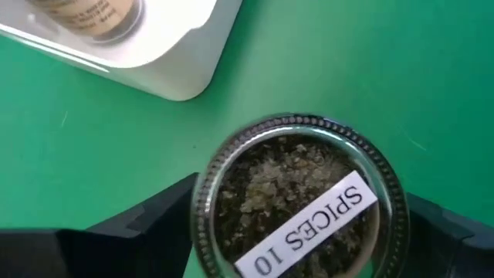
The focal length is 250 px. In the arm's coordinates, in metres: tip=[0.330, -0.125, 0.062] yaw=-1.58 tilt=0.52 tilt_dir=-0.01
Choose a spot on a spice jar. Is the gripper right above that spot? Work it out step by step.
Spice jar: at (301, 211)
Going straight down, the gripper lands at: (272, 184)
Offset right in the picture ≈ 0.004 m
Offset up in the picture ≈ -0.006 m
Picture right, in the arm's axes = (cos(yaw), sin(yaw)) = (cos(-1.58), sin(-1.58)) = (-0.009, -1.000)
Picture up, in the arm's axes = (-sin(yaw), cos(yaw)) = (1.000, -0.009)
Move = offset right × picture right + offset up × picture up = 0.004 × (-0.009, -1.000) + (-0.006) × (1.000, -0.009) = (-0.006, -0.004) m
Goal = tip + move = (0.330, -0.125) + (-0.006, -0.004) = (0.324, -0.129) m
Distance to move = √((-0.006)² + (-0.004)²) = 0.007 m
Lined up (within 0.02 m)? 0.007 < 0.02, so yes
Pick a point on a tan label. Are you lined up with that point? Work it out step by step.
Tan label: at (89, 18)
Going straight down, the gripper lands at: (272, 184)
Offset right in the picture ≈ -0.111 m
Offset up in the picture ≈ 0.103 m
Picture right, in the arm's axes = (cos(yaw), sin(yaw)) = (cos(-1.58), sin(-1.58)) = (-0.009, -1.000)
Picture up, in the arm's axes = (-sin(yaw), cos(yaw)) = (1.000, -0.009)
Move = offset right × picture right + offset up × picture up = -0.111 × (-0.009, -1.000) + 0.103 × (1.000, -0.009) = (0.104, 0.110) m
Goal = tip + move = (0.330, -0.125) + (0.104, 0.110) = (0.434, -0.015) m
Distance to move = √(0.104² + 0.110²) = 0.151 m
Lined up (within 0.02 m)? 0.151 ≥ 0.02, so no
